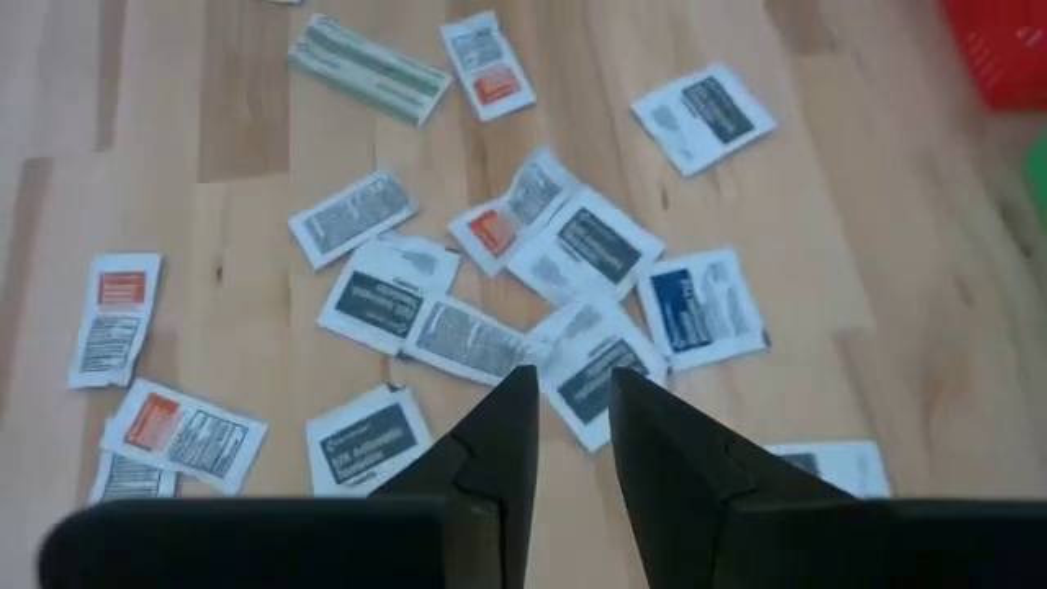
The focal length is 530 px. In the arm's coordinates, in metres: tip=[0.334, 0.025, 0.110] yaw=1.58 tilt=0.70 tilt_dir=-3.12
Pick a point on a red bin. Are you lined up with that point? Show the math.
Red bin: at (998, 62)
Where the gripper would land if lowered straight down: (555, 439)
Gap right in the picture ≈ 0.217 m
Gap up in the picture ≈ 0.175 m
Picture right, in the arm's axes = (cos(yaw), sin(yaw)) = (cos(1.58), sin(1.58)) = (-0.009, 1.000)
Picture up, in the arm's axes = (-sin(yaw), cos(yaw)) = (-1.000, -0.009)
Move = gap right × picture right + gap up × picture up = 0.217 × (-0.009, 1.000) + 0.175 × (-1.000, -0.009) = (-0.177, 0.215) m
Goal = tip + move = (0.334, 0.025) + (-0.177, 0.215) = (0.157, 0.240) m
Distance to move = √((-0.177)² + 0.215²) = 0.278 m
Lined up (within 0.02 m)? 0.278 ≥ 0.02, so no
